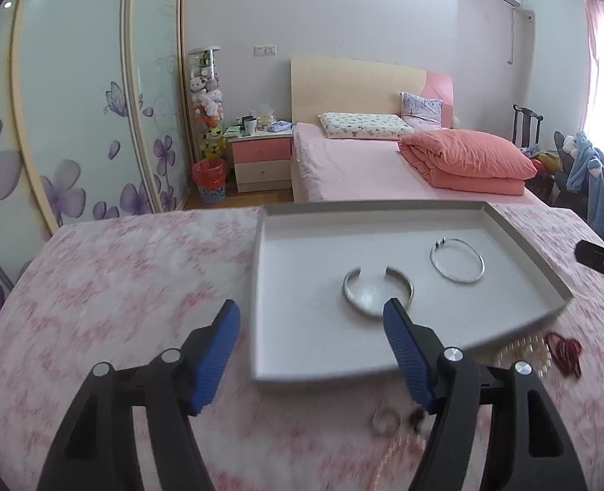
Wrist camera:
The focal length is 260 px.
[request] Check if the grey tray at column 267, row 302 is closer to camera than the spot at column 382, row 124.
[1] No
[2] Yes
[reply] [2] Yes
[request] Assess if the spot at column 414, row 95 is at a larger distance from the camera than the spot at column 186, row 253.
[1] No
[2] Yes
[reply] [2] Yes
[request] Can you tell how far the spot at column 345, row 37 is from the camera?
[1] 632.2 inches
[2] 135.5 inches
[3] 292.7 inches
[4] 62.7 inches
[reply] [4] 62.7 inches
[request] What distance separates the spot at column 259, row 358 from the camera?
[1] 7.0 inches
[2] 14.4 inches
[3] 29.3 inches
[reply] [1] 7.0 inches
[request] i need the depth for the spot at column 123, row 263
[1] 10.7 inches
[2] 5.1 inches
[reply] [1] 10.7 inches
